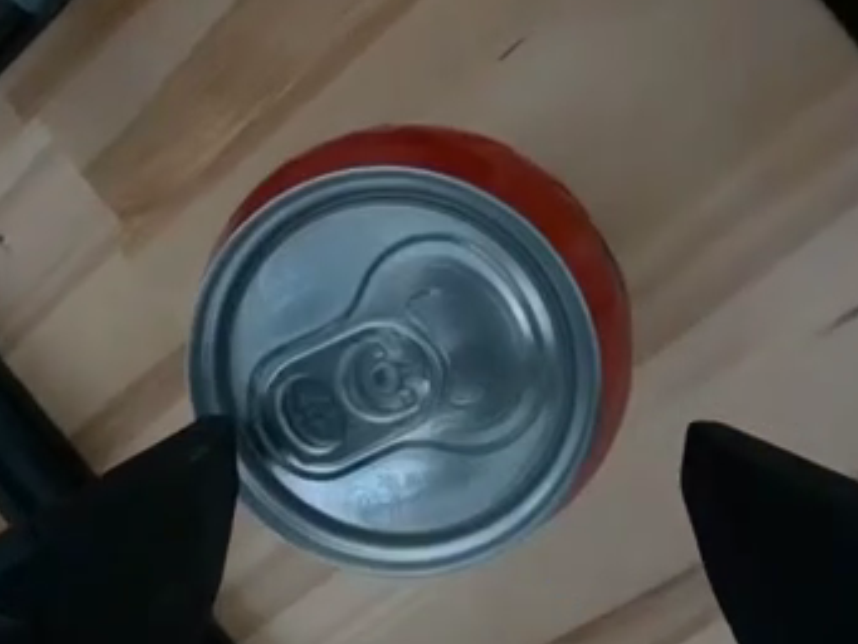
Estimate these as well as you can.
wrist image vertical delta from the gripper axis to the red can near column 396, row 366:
up by 0.016 m
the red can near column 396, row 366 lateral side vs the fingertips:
left
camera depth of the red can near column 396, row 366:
0.100 m
